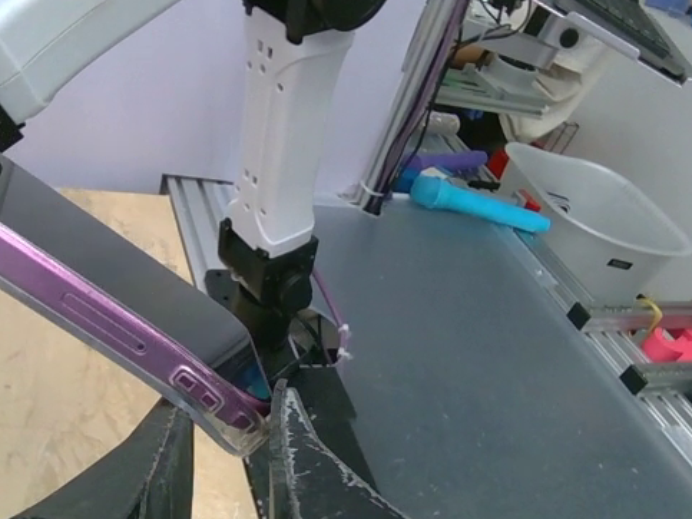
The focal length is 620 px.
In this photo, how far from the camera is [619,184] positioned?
4.426 feet

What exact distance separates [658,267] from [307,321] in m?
0.775

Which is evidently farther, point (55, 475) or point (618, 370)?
point (618, 370)

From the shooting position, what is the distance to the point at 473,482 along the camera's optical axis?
590mm

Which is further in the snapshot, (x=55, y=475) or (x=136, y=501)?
(x=55, y=475)

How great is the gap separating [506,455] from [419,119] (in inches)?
17.55

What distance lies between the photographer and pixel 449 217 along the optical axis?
39.47 inches

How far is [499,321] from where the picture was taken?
819 millimetres

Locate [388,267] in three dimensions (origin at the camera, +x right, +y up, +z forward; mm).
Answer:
(54, -12, 833)

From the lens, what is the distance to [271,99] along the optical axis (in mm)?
438

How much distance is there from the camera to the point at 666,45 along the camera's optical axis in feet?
2.250

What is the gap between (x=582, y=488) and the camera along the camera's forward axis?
0.635m

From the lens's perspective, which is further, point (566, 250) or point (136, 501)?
point (566, 250)

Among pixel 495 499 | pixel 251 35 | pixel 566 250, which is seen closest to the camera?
pixel 251 35

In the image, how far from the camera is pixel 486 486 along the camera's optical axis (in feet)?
1.940

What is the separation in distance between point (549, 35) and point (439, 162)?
0.939ft

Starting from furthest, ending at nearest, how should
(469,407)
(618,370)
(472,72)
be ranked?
(472,72)
(618,370)
(469,407)

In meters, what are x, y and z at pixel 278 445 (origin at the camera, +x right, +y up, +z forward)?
(-0.012, -0.032, 0.103)

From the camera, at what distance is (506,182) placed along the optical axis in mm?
1206

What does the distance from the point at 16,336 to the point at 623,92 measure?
2.872 m

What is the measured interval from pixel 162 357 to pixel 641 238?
128.4 cm

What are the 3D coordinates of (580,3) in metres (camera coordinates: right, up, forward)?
(0.233, 0.256, 0.671)
